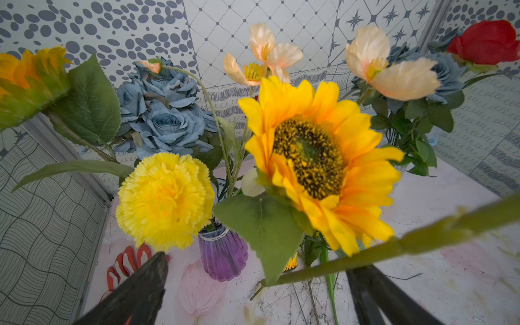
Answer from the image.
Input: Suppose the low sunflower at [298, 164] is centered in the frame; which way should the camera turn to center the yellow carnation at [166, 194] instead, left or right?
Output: Left.
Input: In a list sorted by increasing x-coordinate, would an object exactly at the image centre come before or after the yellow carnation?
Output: After.
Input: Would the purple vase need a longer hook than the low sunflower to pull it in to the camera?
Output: Yes.
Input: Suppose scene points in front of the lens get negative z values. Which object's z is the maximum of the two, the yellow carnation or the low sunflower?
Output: The low sunflower.
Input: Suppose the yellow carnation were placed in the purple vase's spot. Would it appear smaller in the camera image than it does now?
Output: Yes.
